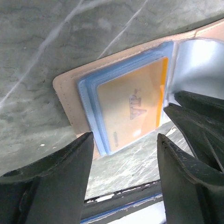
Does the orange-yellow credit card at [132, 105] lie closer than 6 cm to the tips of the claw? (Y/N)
Y.

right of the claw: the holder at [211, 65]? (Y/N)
Y.

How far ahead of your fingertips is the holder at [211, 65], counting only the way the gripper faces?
5.9 cm.

